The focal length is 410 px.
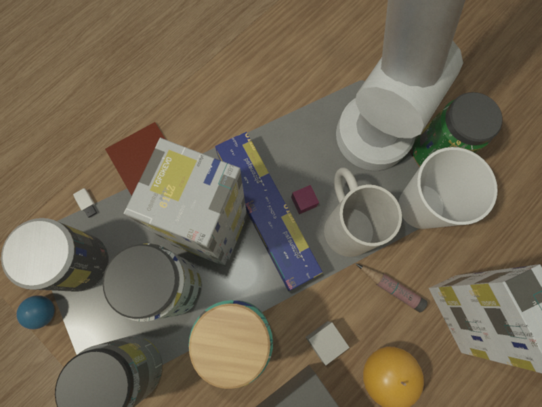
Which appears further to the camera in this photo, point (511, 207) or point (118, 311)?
point (511, 207)

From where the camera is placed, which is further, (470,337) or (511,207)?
(511,207)

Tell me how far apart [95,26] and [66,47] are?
5.58 inches

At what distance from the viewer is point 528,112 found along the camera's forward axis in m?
0.600

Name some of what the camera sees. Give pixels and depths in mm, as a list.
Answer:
- mug [361, 217]: 551 mm
- cube [305, 199]: 532 mm
- can [53, 257]: 424 mm
- marker [395, 289]: 519 mm

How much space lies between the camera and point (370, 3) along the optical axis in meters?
0.635

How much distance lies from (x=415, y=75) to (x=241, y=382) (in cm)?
32.4

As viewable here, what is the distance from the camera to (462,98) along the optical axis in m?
0.470

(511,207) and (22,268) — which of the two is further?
(511,207)

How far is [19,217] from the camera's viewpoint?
145.7 cm

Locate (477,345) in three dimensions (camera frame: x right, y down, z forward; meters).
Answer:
(0.235, 0.161, 0.469)

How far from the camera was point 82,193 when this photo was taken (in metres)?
0.544

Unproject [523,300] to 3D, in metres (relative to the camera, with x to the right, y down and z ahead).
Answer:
(0.226, 0.087, 0.370)

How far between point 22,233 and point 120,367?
0.574ft

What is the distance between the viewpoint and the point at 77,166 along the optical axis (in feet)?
4.941

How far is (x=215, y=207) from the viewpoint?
1.121 feet

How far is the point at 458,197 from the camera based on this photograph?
0.525 meters

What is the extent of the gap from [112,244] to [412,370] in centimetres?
39.5
